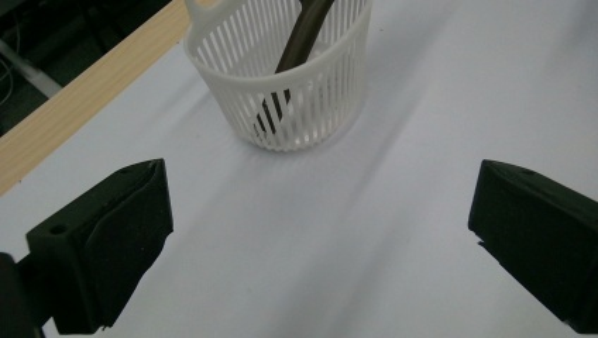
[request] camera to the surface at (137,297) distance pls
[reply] 20.6 centimetres.
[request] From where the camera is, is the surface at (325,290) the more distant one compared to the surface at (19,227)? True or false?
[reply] False.
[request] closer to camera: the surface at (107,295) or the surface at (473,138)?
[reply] The surface at (107,295).
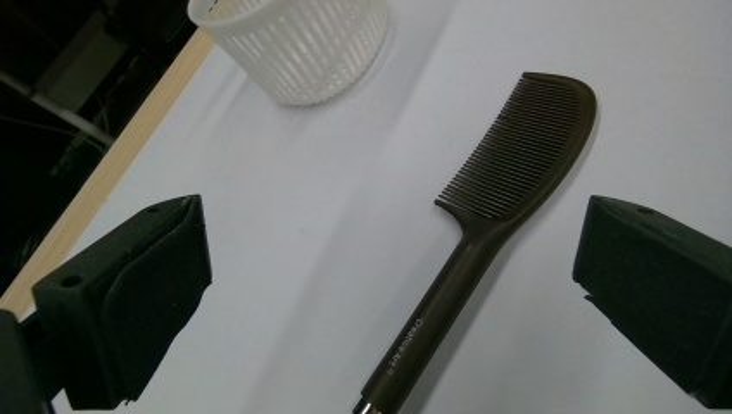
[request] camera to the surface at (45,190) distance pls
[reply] 138.5 centimetres.
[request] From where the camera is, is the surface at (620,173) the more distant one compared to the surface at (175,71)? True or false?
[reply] False.
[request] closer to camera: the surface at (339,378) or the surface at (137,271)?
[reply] The surface at (137,271).
